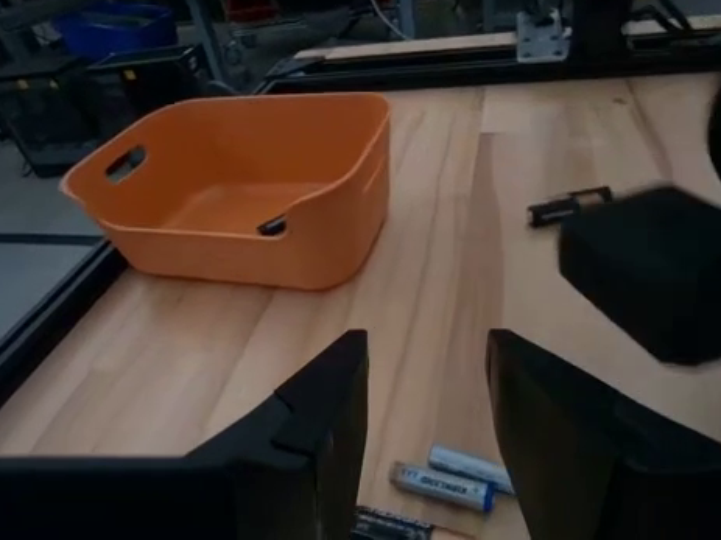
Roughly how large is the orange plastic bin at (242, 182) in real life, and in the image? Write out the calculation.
Actual span ≈ 21.0 cm
Opposite edges: (64, 192), (388, 192)
Span in the image = 388 - 64 = 324 px
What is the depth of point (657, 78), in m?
0.50
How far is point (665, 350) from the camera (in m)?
0.13
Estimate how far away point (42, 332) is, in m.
0.32
